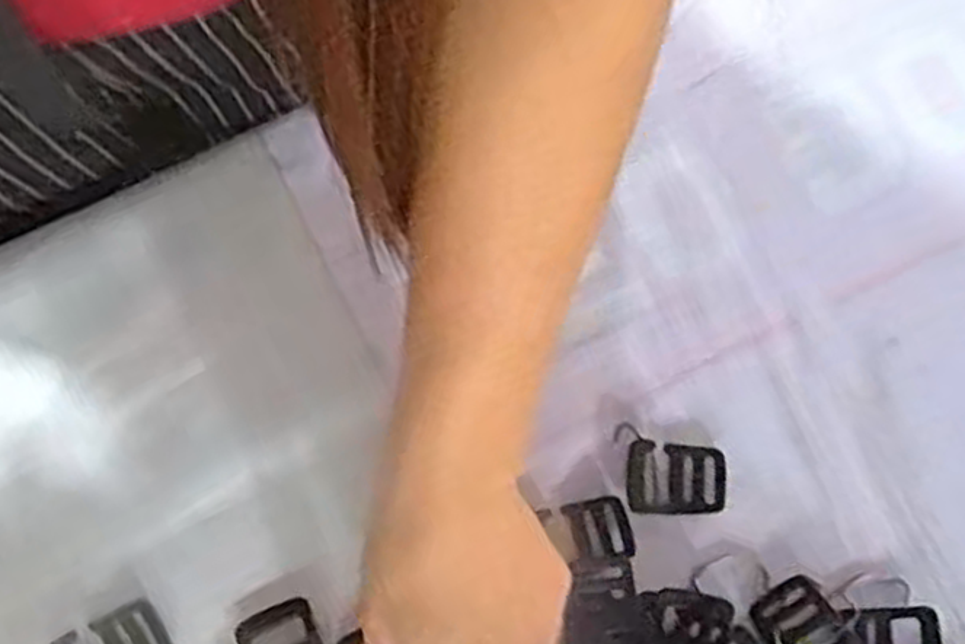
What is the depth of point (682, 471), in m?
0.464
